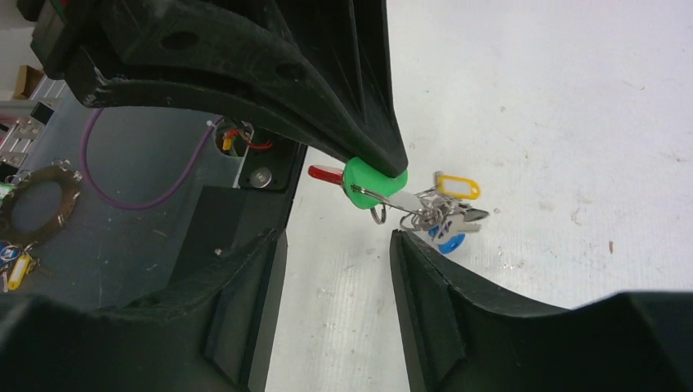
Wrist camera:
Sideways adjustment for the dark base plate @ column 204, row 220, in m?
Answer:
0.179 m left
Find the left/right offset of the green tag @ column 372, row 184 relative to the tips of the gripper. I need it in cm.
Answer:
1.5 cm right
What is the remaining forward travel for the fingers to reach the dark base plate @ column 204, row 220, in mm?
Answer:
approx. 191 mm
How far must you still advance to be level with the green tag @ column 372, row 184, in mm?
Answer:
approx. 16 mm
